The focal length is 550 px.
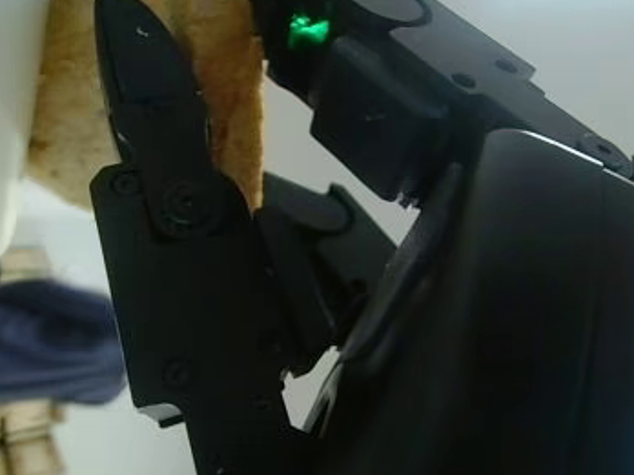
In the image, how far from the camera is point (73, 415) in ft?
11.11

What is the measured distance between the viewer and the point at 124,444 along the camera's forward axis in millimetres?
3541

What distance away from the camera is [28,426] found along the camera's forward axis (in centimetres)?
326.7

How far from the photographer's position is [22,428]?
3257 millimetres

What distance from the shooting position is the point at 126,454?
355.1 cm
